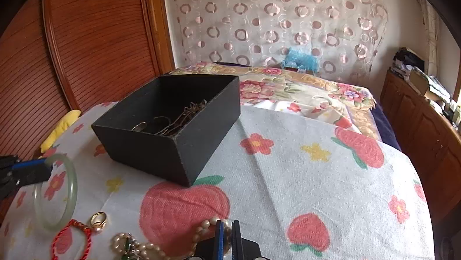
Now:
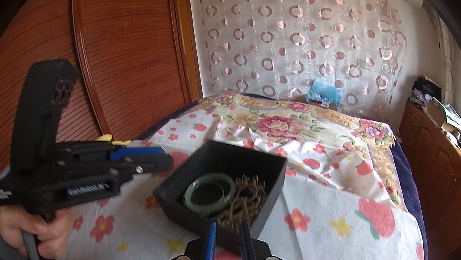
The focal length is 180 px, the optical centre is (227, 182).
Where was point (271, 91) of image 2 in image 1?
[245, 61]
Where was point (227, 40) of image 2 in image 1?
[199, 14]
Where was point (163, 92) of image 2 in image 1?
[132, 66]
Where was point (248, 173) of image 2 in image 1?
[197, 101]
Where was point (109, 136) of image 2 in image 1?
[77, 112]
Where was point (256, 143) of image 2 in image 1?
hidden
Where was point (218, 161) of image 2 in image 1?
[167, 96]
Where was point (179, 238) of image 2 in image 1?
[119, 177]
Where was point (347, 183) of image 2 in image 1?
hidden
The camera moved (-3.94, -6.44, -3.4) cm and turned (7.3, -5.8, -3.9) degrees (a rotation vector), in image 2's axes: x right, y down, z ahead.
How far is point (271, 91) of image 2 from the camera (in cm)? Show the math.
Match in image 1: (245, 61)
Lens distortion: too large to triangulate
Depth ≈ 181.0 cm
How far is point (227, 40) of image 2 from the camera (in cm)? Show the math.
Match in image 1: (199, 14)
Lens distortion: too large to triangulate
Depth ≈ 157.1 cm
